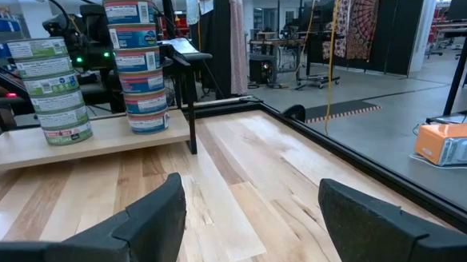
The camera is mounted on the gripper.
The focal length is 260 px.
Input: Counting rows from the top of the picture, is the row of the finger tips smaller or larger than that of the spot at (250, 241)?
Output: smaller
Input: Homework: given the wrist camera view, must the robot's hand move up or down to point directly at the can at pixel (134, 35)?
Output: up
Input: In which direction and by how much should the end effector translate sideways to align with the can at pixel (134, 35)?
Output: 18.1cm to the left
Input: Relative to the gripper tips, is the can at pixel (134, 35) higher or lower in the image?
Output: higher
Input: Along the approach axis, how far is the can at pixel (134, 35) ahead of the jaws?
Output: 39.3cm
